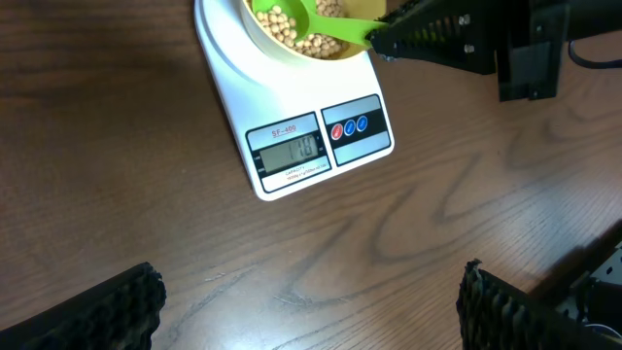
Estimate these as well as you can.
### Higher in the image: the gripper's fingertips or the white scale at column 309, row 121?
The white scale at column 309, row 121

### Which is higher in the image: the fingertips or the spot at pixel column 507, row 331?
The fingertips

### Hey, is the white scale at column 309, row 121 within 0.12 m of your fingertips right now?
No

